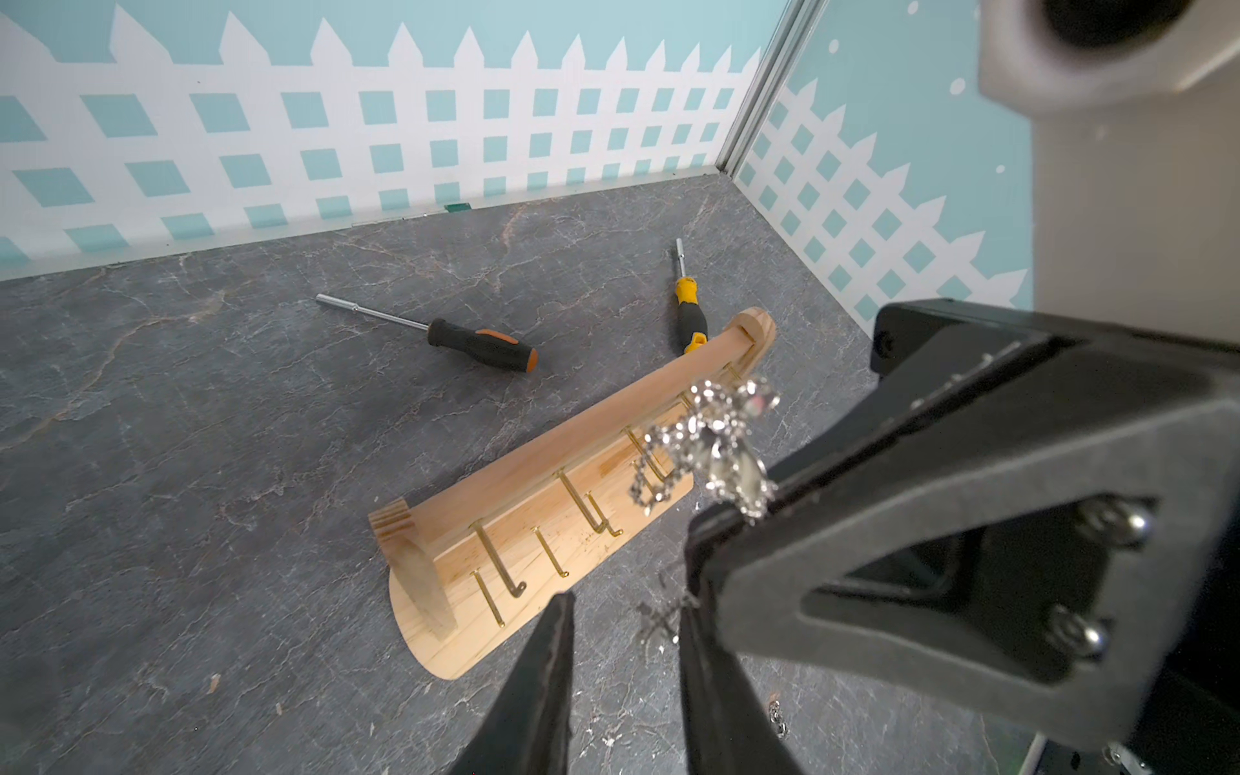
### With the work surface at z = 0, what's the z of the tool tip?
25.4 cm

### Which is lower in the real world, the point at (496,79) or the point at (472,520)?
the point at (496,79)

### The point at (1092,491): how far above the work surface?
31.9 cm

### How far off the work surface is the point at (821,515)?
30.1 cm

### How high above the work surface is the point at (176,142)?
6.6 cm

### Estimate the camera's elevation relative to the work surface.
35.7 cm

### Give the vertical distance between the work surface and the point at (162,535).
0.0 cm

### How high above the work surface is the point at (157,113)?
8.9 cm

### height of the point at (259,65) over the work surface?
12.2 cm

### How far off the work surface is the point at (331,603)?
0.0 cm

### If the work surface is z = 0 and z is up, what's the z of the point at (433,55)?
13.2 cm

